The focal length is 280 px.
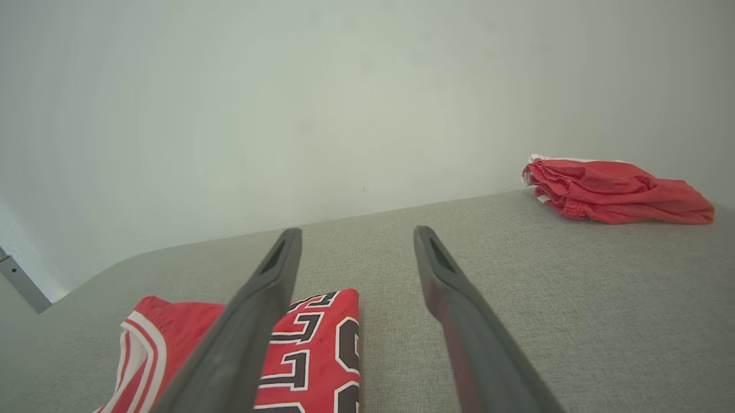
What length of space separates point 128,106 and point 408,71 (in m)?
0.648

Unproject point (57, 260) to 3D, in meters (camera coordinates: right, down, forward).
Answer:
(-1.027, 0.108, 0.893)

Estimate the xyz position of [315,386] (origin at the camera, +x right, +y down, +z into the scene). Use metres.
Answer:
(-0.033, 0.106, 0.185)

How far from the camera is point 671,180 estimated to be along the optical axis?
0.947ft

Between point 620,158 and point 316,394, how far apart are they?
0.718 metres

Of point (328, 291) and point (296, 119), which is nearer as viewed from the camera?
point (328, 291)

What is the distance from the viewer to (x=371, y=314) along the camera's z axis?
0.262 meters

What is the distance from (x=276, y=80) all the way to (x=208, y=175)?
0.958 feet

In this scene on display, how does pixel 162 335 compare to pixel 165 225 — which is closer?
pixel 162 335

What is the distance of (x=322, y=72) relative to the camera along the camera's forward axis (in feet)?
1.843

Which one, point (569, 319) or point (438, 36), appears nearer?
point (569, 319)

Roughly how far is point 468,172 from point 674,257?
0.397m

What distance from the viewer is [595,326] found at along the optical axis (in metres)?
0.206

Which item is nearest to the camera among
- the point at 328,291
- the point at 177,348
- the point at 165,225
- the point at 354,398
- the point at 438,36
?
the point at 354,398

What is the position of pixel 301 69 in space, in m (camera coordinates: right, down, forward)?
(-0.130, -0.322, 0.565)

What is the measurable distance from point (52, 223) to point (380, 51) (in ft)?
3.574

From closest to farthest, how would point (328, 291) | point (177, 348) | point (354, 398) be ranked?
point (354, 398)
point (177, 348)
point (328, 291)

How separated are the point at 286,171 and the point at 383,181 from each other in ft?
0.752

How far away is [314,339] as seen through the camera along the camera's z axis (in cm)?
21.1

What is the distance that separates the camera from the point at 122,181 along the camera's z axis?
0.731m

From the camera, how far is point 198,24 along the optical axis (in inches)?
21.78

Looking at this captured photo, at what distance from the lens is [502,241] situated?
32.3 cm

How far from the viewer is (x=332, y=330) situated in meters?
0.216
